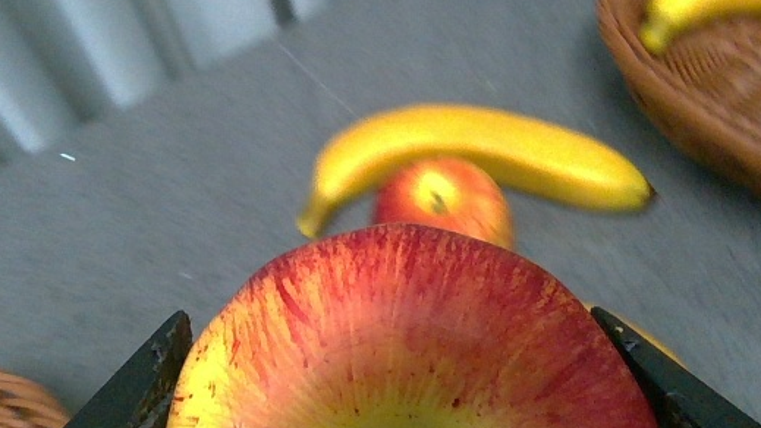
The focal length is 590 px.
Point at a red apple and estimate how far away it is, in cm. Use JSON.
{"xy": [415, 349], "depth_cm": 7.1}
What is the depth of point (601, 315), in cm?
9.3
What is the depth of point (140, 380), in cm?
7.8
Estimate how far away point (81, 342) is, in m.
0.340
